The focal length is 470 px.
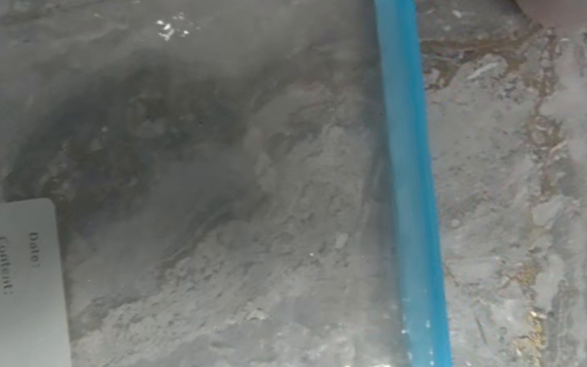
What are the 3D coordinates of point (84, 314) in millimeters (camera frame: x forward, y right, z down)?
(178, -85, 49)

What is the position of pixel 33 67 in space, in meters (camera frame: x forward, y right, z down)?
(0.180, -0.104, -0.043)

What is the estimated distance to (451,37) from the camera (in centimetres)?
17.1

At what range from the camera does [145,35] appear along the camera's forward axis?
0.584ft

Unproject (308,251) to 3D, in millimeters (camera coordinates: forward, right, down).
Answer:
(174, 4, 24)

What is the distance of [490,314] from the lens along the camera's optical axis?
0.17 m

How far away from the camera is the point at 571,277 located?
169 millimetres

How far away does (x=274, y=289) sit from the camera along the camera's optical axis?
0.17 m

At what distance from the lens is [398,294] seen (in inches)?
6.76

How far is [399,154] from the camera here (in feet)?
0.56

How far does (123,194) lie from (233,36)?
0.228 feet

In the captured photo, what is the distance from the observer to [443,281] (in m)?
0.17

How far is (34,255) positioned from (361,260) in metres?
0.13

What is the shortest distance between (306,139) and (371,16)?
0.04 m

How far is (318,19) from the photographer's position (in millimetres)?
174

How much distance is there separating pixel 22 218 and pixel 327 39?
0.446 ft

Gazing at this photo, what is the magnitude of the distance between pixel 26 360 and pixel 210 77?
0.13 metres

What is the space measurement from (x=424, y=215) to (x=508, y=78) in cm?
5.0
